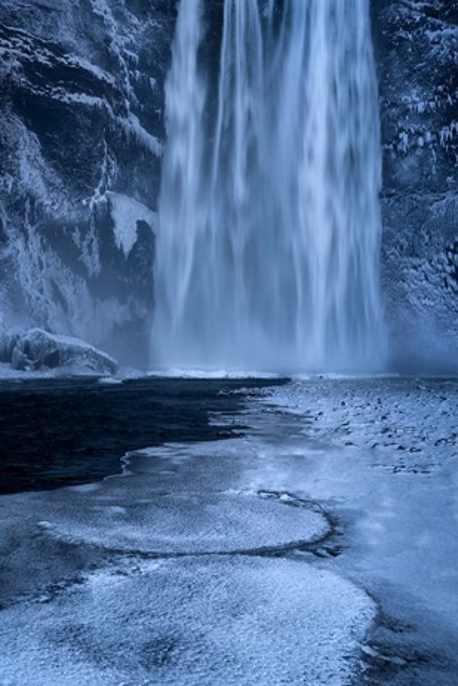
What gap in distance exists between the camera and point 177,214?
34.5 metres

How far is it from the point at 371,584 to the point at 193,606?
3.40ft

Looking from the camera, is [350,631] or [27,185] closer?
[350,631]

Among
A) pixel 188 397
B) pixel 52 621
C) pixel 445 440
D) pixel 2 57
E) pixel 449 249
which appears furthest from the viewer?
pixel 449 249

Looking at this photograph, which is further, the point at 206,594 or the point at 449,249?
the point at 449,249

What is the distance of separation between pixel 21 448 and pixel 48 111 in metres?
25.5

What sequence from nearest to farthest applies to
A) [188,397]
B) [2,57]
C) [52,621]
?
[52,621], [188,397], [2,57]

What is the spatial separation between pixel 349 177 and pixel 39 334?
19858 millimetres

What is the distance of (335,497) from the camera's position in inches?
212

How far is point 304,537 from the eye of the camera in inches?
166

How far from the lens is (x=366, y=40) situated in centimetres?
3308

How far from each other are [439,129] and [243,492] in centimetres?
3279

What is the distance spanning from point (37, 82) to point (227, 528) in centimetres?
2965

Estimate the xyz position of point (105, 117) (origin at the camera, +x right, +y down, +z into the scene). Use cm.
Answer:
(-658, -1207, 3016)

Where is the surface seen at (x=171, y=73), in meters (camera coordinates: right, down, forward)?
(-3.51, -16.38, 34.36)

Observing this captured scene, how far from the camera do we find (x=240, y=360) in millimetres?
34763

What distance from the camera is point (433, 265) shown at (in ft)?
110

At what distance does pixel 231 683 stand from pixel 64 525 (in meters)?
2.36

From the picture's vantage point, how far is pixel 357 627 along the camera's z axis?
2.81 m

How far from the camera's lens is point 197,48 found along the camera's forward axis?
34.4 meters

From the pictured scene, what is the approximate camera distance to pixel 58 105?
28.7 m

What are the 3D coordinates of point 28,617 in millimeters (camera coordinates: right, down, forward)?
(-959, 1304, 2805)
